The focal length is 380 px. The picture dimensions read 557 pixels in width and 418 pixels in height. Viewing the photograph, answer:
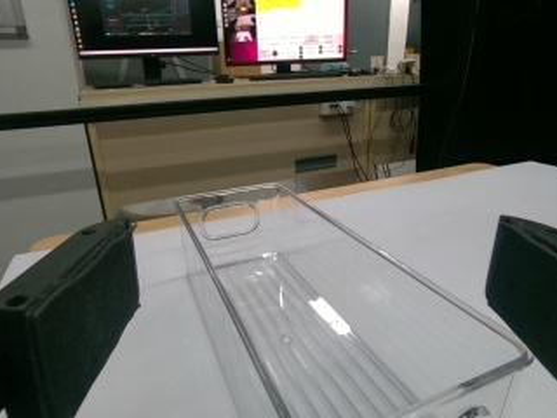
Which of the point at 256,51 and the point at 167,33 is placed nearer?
the point at 167,33

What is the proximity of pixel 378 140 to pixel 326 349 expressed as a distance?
1.68 meters

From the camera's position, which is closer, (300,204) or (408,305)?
(408,305)

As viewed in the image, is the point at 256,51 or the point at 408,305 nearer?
the point at 408,305

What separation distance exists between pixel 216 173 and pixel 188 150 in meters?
0.15

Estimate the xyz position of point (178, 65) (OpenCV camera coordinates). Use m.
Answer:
(-0.522, -0.747, 1.945)

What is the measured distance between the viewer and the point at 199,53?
1739 millimetres

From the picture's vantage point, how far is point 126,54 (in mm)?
1626

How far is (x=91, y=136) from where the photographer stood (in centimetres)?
132.3

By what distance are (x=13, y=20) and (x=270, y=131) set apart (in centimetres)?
93.1

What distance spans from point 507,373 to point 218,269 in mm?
253

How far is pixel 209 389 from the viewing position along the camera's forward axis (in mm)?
222

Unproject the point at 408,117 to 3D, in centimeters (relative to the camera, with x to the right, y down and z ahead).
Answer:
(62.5, -44.2, 183.3)

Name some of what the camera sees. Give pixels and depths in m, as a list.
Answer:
- bin (319,305): 0.292 m

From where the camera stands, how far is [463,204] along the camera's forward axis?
0.49 metres

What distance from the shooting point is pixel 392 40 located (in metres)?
4.85

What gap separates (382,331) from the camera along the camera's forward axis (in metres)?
0.23

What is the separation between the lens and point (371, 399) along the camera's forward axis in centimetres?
20.8
